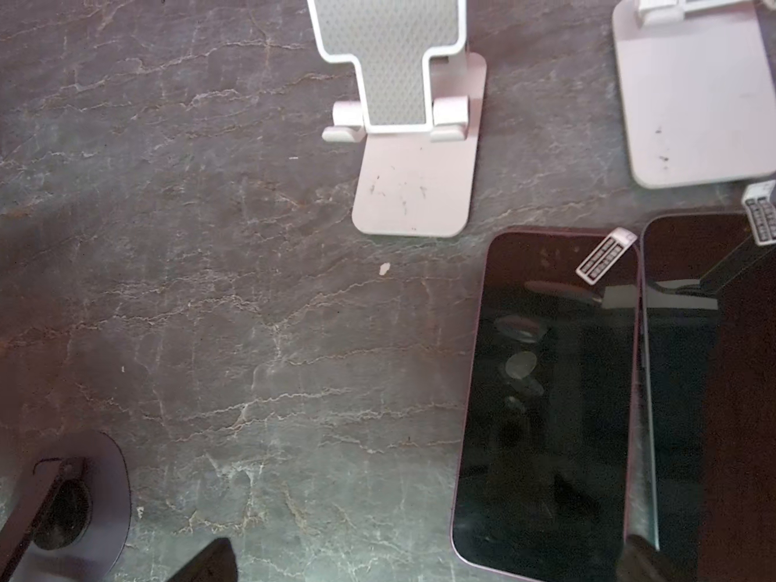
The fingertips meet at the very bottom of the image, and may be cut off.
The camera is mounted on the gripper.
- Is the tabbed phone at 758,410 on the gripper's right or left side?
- The tabbed phone at 758,410? right.
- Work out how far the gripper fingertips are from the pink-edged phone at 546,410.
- About 10.0 centimeters from the pink-edged phone at 546,410.
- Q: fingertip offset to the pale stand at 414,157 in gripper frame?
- 0.6 centimeters left, 7.6 centimeters up and 18.0 centimeters forward to get there.
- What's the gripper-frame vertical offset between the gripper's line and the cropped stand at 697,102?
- A correction of 10.0 centimeters up.
